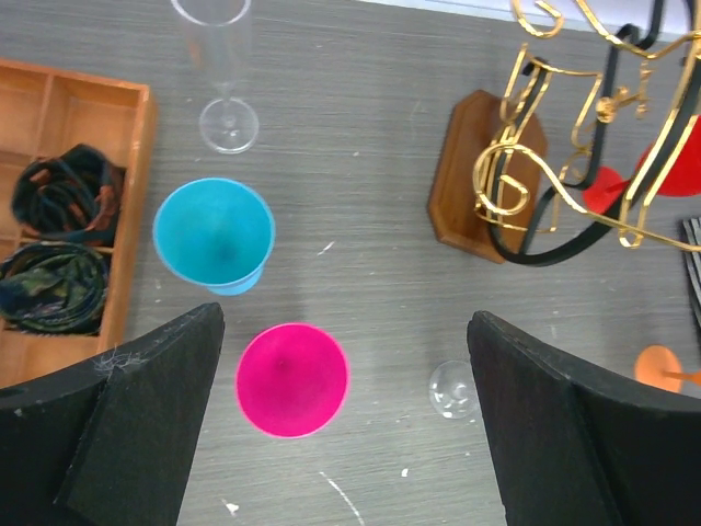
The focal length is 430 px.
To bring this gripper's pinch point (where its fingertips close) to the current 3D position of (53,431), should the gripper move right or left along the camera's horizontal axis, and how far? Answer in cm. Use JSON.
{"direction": "left", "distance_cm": 4.3}

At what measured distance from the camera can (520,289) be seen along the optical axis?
546 mm

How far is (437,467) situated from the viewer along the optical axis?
0.49 meters

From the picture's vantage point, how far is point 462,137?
21.33 inches

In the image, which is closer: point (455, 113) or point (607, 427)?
point (607, 427)

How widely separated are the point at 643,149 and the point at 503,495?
0.68m

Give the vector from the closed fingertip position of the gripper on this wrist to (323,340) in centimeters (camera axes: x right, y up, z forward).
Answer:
(-1.9, -4.2, 19.0)

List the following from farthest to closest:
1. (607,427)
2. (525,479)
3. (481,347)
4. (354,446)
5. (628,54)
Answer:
(628,54), (354,446), (481,347), (525,479), (607,427)

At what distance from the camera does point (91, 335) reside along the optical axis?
0.39m

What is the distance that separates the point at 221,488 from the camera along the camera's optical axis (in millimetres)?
442

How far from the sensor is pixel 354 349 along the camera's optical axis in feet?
1.61

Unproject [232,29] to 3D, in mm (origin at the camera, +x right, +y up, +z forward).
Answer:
(-84, 167, 300)

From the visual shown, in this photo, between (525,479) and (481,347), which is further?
(481,347)

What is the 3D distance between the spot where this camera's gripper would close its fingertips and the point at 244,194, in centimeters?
21.2

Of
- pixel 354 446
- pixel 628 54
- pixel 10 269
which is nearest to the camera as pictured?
pixel 10 269

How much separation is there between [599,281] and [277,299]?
0.43m

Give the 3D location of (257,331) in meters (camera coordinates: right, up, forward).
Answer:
(-0.102, -0.073, 0.471)

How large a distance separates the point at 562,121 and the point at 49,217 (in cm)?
62.7

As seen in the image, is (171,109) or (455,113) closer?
(171,109)

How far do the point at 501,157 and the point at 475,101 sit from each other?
0.09m

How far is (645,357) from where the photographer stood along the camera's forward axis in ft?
1.88

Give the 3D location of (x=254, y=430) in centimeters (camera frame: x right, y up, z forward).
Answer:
(-10.3, -17.6, 45.6)

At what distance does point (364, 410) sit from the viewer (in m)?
0.48

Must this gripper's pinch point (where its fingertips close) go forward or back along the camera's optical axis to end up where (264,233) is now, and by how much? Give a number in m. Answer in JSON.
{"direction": "forward", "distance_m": 0.193}

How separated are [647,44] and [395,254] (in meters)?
0.30

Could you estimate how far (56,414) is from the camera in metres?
0.07

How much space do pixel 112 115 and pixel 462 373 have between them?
49.5cm
